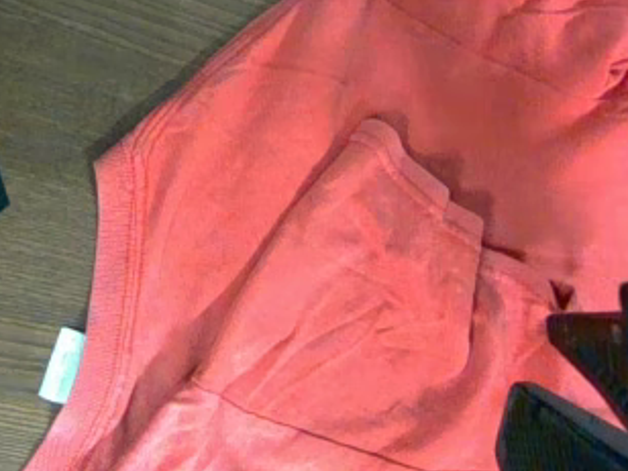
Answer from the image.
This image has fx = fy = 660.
(1) Compute the depth of the white tag located at (62, 365) in camera coordinates. Tell me briefly.
Solution: Depth: 29.9 centimetres.
(2) Compute the depth of the spot at pixel (333, 455) in camera coordinates. Tell me briefly.
Solution: Depth: 34.5 centimetres.
(3) Compute the depth of the spot at pixel (168, 72) in camera coordinates. Tell me briefly.
Solution: Depth: 31.7 centimetres.
